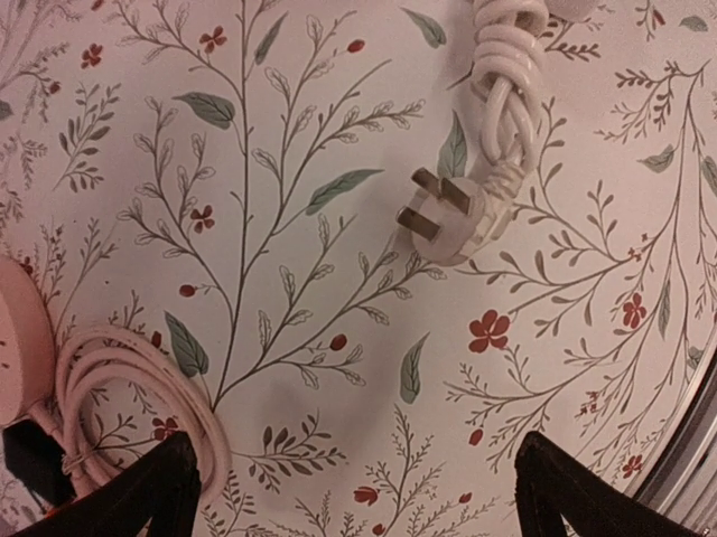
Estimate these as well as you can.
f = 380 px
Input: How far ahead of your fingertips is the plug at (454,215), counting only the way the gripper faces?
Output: Estimated 66 mm.
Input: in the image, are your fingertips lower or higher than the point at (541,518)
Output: The fingertips are higher in the image.
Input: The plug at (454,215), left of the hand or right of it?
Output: The plug at (454,215)? right.
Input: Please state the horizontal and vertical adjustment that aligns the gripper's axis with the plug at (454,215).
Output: It's 35 mm to the right and 46 mm up in the gripper's frame.
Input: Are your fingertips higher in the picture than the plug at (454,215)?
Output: No.
